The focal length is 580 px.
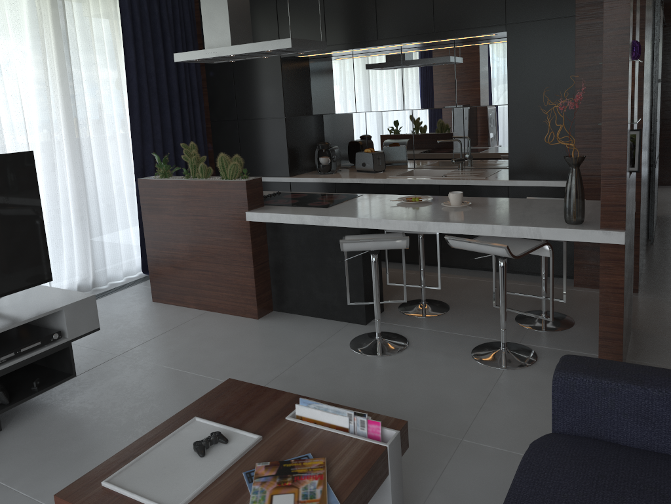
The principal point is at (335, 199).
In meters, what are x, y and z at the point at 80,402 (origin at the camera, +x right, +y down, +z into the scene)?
(-1.31, 1.04, 2.98)

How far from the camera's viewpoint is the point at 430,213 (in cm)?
339

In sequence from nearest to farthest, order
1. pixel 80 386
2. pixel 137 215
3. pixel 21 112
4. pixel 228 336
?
pixel 80 386 < pixel 228 336 < pixel 21 112 < pixel 137 215

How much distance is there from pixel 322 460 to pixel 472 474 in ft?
2.48

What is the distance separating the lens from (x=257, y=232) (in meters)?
3.94

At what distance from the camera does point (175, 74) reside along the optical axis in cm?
548

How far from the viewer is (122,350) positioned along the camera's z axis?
11.8 feet

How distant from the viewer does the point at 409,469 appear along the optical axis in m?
2.28

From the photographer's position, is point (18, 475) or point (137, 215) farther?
point (137, 215)

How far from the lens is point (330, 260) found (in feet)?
12.5

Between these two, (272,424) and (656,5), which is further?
(656,5)

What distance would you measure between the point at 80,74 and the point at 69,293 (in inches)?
88.9

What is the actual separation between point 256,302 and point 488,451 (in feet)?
6.58

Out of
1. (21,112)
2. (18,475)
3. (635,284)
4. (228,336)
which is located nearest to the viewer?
(18,475)

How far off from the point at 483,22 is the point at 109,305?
3.58 metres

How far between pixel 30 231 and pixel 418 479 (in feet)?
7.37

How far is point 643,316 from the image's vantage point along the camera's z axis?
3612 mm

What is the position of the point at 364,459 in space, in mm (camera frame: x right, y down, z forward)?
(91, 806, 1805)

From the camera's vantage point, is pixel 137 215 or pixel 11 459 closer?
pixel 11 459

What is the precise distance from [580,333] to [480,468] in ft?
4.87

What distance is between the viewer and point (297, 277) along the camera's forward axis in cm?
397

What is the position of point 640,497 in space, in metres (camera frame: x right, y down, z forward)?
(0.83, 0.81, 1.58)

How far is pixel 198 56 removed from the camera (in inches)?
162
